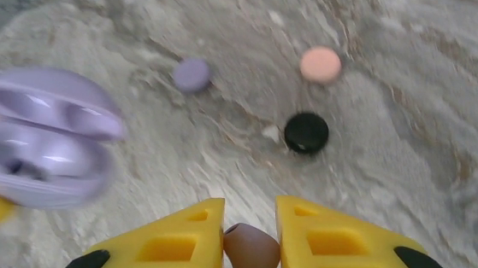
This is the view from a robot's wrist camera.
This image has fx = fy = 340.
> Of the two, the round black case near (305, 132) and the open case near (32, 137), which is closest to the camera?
the open case
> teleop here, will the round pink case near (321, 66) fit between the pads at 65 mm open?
yes
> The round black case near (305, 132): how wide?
48 mm
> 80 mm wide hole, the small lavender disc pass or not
yes
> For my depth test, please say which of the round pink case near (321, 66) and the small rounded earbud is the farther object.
the round pink case
